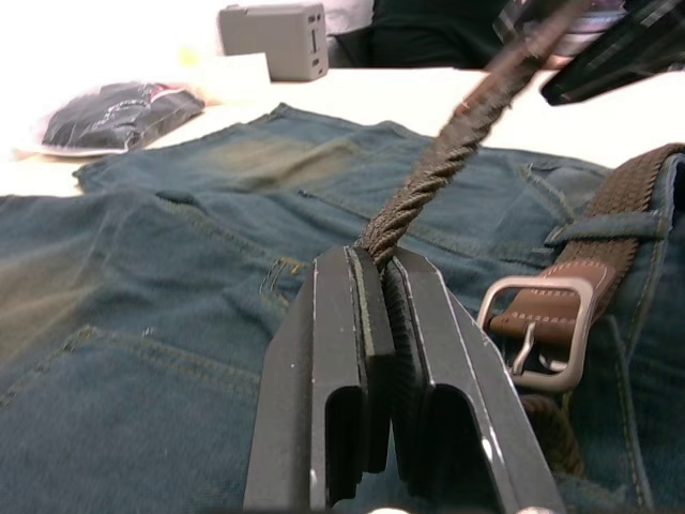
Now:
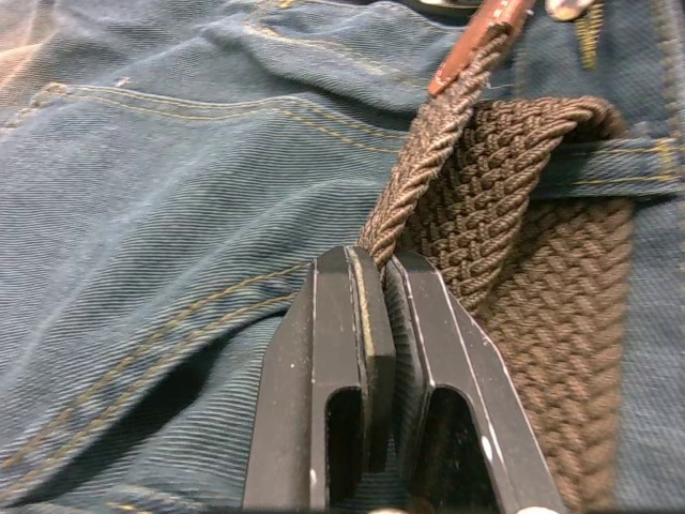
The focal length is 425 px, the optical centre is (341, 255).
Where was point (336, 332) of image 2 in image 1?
moved
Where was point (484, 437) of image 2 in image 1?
on the gripper
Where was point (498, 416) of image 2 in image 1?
on the gripper
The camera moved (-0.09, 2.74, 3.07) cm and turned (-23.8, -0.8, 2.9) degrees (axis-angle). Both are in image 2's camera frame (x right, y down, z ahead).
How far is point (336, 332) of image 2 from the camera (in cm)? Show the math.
Match in image 1: it moved, so can't triangulate
Depth by eye ≈ 6.4 cm
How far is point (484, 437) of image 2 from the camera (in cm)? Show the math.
Match in image 1: it moves with the camera, so can't triangulate
Depth by eye ≈ 5.4 cm
